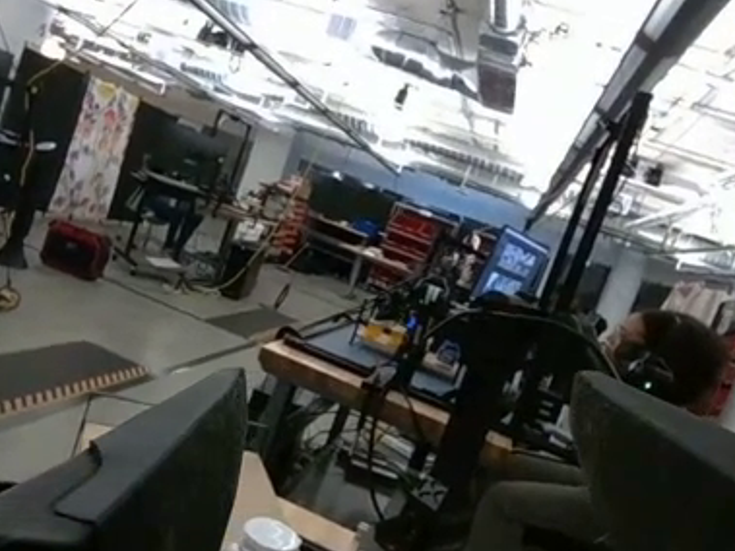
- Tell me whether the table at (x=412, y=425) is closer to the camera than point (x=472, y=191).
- Yes.
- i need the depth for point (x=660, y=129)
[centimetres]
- About 530.6cm.
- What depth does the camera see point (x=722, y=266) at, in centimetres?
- About 520.3cm.
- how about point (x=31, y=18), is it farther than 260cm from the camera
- Yes.
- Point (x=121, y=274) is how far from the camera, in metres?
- About 5.519m.
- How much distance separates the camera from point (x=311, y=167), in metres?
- About 5.984m.
